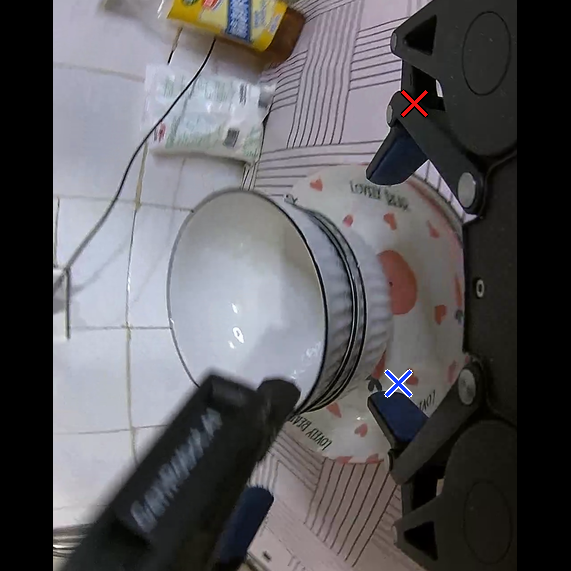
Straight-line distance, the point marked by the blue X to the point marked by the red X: 18.7 cm.
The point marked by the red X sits 7.4 cm from the camera.
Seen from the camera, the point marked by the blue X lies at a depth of 21.5 cm.
